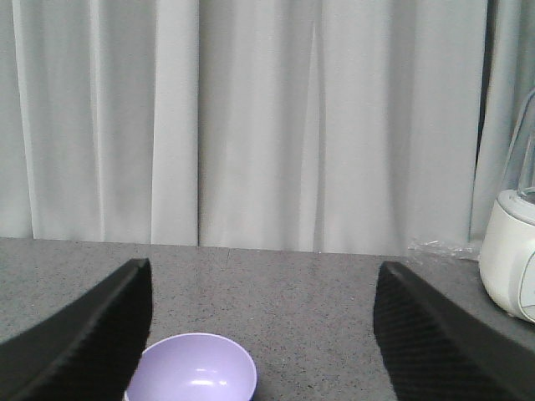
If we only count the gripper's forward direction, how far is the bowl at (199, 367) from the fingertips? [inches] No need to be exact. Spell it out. eleven inches
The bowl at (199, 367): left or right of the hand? left
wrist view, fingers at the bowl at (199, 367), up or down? down
